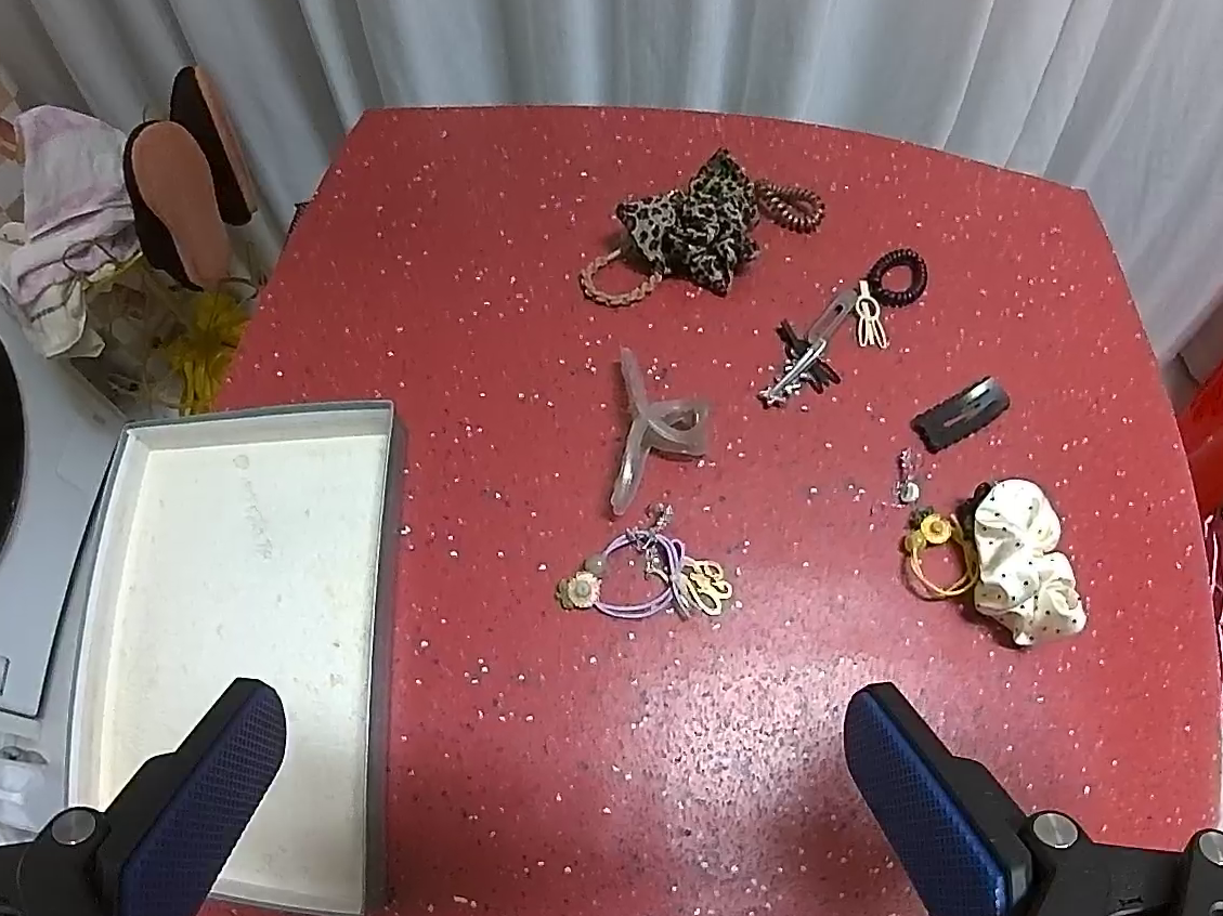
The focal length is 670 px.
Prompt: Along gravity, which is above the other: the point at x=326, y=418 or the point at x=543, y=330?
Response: point at x=326, y=418

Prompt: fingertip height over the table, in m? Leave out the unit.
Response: 0.222

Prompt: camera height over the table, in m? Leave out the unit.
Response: 0.355

